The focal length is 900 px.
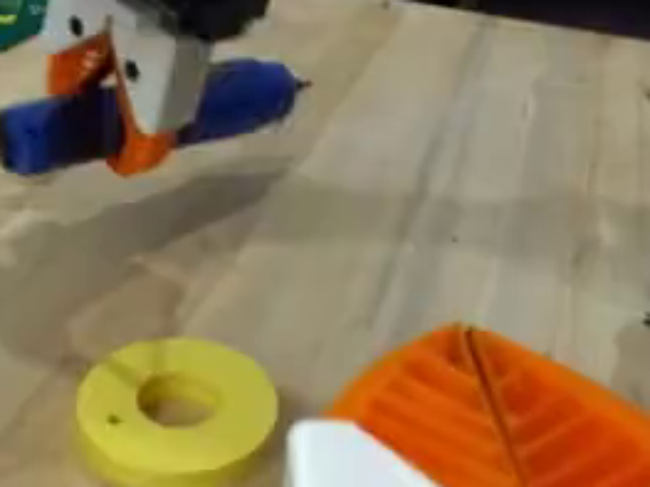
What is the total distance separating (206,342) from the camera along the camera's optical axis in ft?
1.395

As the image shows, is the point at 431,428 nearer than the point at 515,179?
Yes

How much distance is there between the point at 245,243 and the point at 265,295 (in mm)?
54

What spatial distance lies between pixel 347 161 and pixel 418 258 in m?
0.127

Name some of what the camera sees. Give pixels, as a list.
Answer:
- yellow ring [176,411]

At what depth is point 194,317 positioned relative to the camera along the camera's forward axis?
0.470 meters

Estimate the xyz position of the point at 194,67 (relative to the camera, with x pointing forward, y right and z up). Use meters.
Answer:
(0.435, -0.063, 0.084)

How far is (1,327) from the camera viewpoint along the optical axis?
0.445m

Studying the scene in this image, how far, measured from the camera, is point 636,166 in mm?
686

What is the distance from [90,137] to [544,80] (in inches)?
18.93

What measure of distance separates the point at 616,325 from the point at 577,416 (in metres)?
0.387

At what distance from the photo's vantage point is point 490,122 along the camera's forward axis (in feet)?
2.400

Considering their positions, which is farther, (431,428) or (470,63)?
(470,63)

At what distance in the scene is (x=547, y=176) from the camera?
0.659m

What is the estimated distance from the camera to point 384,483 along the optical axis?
4.73 inches

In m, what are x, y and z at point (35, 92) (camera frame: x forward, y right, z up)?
(0.693, -0.225, 0.117)

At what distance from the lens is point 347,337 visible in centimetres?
47.0

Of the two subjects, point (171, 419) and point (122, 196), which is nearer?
point (171, 419)
